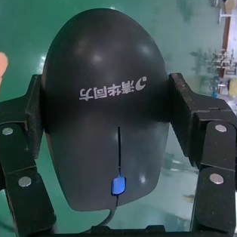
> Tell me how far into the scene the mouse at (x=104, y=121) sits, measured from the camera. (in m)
0.134 m
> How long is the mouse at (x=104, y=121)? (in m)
0.090 m
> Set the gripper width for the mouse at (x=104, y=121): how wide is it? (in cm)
5.6 cm
